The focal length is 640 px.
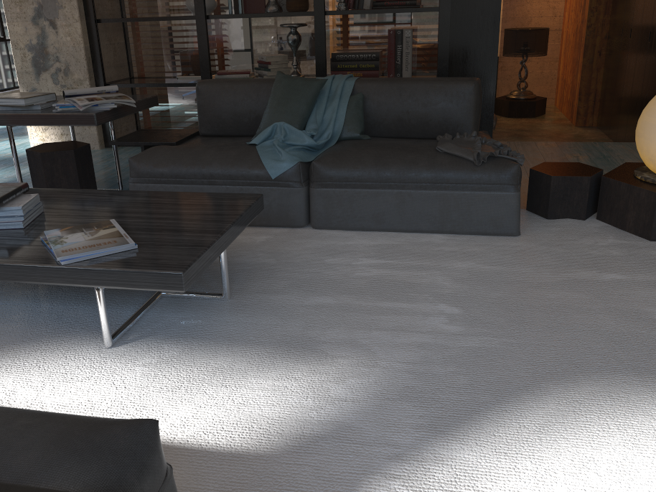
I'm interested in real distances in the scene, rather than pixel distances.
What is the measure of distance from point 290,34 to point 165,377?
3669mm

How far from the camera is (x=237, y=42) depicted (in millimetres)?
5601

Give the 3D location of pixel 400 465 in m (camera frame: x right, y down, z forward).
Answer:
(0.18, 0.54, 1.56)

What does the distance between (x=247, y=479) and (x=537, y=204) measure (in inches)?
94.3

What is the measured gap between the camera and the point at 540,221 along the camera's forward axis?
3.30 metres

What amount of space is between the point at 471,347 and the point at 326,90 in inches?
77.4

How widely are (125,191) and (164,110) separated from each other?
329 centimetres

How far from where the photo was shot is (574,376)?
1.93 metres

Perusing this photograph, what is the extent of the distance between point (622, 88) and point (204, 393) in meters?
6.61

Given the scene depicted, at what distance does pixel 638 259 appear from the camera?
2.77m

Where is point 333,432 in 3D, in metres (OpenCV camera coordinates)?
(0.01, 0.50, 1.69)

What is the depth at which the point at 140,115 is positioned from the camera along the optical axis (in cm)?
600

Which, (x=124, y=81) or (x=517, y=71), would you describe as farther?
(x=517, y=71)

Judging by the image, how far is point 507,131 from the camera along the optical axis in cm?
810

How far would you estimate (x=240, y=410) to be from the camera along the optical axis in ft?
5.91

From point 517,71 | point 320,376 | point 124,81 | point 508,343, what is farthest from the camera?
point 517,71

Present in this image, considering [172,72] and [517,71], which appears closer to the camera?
[172,72]

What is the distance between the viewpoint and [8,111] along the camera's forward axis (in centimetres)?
364

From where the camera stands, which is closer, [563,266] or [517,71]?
[563,266]

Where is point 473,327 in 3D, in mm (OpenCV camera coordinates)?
(508, 284, 2236)

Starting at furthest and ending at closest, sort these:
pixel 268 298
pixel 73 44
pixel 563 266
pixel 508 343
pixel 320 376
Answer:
pixel 73 44 > pixel 563 266 > pixel 268 298 > pixel 508 343 > pixel 320 376

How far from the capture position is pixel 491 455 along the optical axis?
1.60 m

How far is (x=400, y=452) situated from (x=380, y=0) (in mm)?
4178
